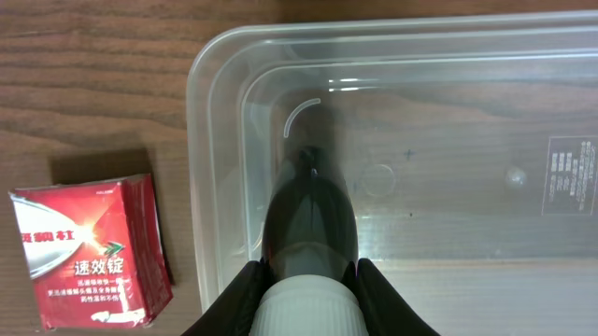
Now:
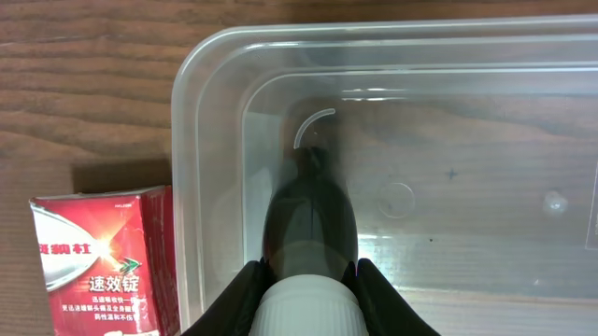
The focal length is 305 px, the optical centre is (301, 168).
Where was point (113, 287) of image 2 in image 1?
[98, 270]
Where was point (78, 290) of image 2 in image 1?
[63, 275]
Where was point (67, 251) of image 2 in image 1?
[51, 238]
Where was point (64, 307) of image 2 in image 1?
[49, 292]
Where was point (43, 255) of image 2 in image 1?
[26, 243]
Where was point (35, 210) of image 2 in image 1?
[16, 200]
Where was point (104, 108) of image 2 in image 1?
[80, 101]
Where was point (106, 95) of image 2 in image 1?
[81, 88]
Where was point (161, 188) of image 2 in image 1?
[140, 175]
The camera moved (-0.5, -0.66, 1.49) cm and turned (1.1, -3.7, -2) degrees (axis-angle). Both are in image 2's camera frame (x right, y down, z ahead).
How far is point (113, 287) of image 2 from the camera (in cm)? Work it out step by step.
Same point in image 1: (98, 270)
Lens distortion: small
With the camera's turn undone = (98, 270) rotated by (-1.1, 3.7, 2) degrees = (121, 266)
Parallax in y = 266 - 287 = -21 px
Pixels from centre = 266 - 168 = 98 px
Depth = (focal length * move down - pixels from centre * move ahead) / parallax = (305 * (-0.66) - 98 * 1.49) / (-21) = (-201.3 - 146.02) / (-21) = -347.32 / (-21) = 16.5 cm
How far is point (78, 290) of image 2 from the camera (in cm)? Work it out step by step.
Same point in image 1: (63, 275)
Lens distortion: small
With the camera's turn undone = (63, 275) rotated by (-1.1, 3.7, 2) degrees = (88, 269)
Parallax in y = 269 - 290 = -21 px
Pixels from centre = 269 - 168 = 101 px
Depth = (focal length * move down - pixels from centre * move ahead) / parallax = (305 * (-0.66) - 101 * 1.49) / (-21) = (-201.3 - 150.49) / (-21) = -351.79 / (-21) = 16.8 cm
